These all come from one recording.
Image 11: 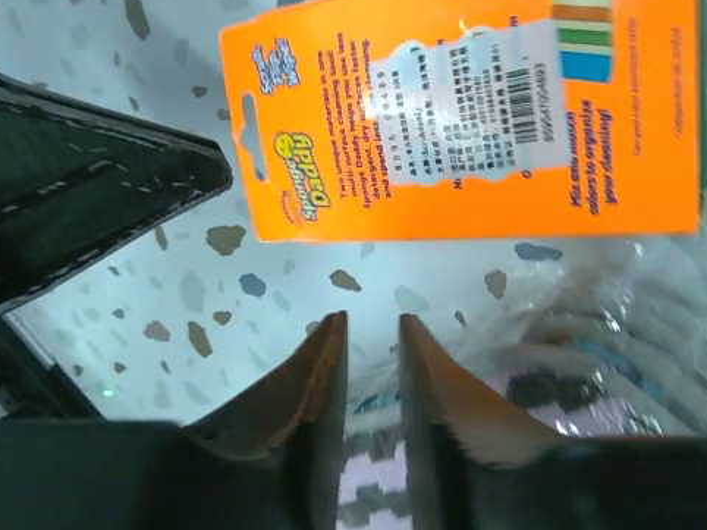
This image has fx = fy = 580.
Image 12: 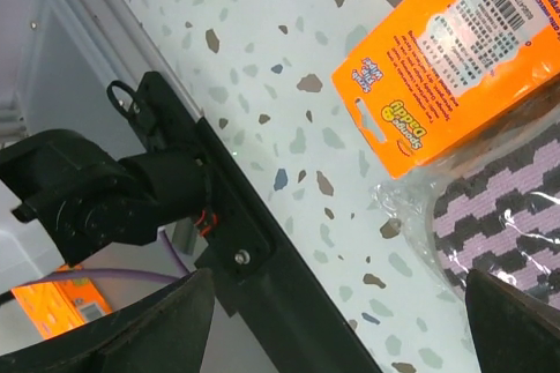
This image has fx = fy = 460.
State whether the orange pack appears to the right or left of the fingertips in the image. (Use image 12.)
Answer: right
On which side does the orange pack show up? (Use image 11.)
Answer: right
